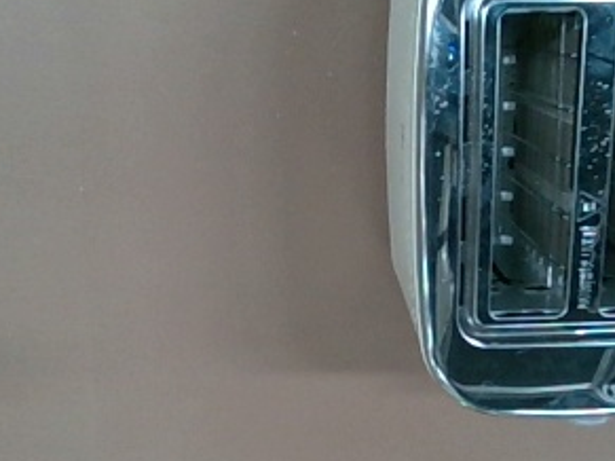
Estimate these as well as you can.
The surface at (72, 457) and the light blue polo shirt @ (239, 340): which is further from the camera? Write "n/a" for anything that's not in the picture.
n/a

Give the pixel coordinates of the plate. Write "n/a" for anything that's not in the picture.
n/a

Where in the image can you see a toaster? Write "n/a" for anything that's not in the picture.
(590, 144)

